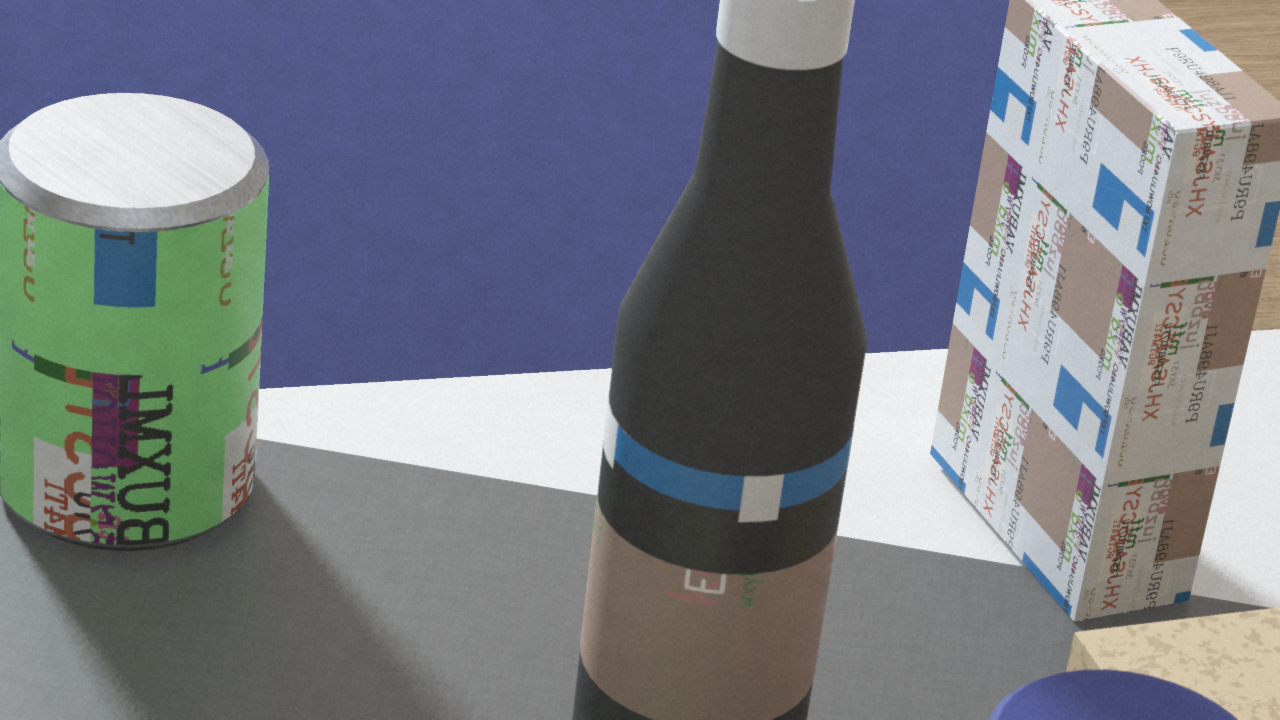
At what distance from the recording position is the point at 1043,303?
35.90 inches

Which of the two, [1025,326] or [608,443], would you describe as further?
[1025,326]

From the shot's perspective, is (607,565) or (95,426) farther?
(95,426)

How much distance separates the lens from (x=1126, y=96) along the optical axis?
85.8cm

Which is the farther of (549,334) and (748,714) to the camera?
(549,334)

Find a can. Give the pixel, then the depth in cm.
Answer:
[130, 319], 85.9 cm

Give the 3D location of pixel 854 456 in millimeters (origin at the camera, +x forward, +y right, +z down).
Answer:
(987, 66, 30)

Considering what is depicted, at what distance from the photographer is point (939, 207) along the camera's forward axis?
1402 millimetres

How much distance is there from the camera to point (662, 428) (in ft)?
2.481

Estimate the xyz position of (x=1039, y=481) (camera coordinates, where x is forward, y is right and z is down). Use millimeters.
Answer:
(927, 115, 35)

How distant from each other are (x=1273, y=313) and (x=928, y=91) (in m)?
1.386

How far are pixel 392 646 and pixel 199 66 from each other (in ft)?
1.481

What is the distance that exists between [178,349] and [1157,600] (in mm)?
289

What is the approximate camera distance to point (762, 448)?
29.64 inches

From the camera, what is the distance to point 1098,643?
812 mm

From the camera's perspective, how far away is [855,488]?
972 millimetres

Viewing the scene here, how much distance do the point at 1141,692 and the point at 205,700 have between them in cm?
28.2

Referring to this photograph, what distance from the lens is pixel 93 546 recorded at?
35.38 inches
